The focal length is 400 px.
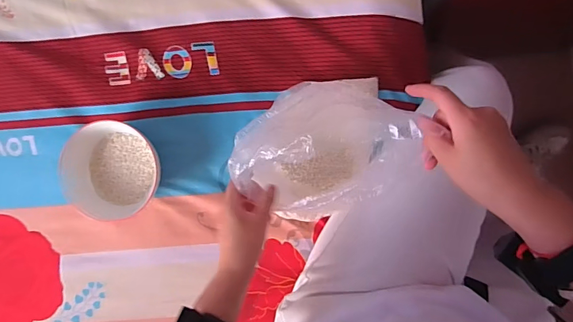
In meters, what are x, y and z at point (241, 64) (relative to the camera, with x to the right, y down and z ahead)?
(-0.068, -0.146, 0.594)

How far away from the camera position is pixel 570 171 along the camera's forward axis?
4.025 ft

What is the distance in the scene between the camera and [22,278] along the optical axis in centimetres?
62.9

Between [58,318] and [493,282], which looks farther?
[58,318]

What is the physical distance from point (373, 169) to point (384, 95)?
0.15m

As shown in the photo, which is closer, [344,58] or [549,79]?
[344,58]

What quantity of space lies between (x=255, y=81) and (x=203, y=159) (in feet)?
0.46

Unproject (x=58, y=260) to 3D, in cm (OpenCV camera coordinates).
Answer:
(-36.1, 15.8, 62.5)

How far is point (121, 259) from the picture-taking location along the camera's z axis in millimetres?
622

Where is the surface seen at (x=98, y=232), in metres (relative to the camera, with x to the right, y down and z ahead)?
(-0.294, 0.111, 0.619)

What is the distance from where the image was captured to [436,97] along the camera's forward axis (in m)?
0.36

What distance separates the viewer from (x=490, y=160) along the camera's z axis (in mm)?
330

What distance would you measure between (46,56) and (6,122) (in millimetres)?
120

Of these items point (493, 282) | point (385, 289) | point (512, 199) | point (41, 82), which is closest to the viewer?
point (512, 199)

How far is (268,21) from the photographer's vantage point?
1.934ft

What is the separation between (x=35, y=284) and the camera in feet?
2.08

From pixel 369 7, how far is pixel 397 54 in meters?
0.08

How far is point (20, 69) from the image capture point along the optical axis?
60.6cm

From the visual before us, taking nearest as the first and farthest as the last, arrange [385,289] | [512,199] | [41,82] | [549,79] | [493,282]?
[512,199] < [385,289] < [493,282] < [41,82] < [549,79]

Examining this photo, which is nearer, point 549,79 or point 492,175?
point 492,175

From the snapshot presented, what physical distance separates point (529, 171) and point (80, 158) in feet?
1.82

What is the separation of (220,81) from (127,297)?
36.8 cm

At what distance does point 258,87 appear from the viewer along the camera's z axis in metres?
0.60
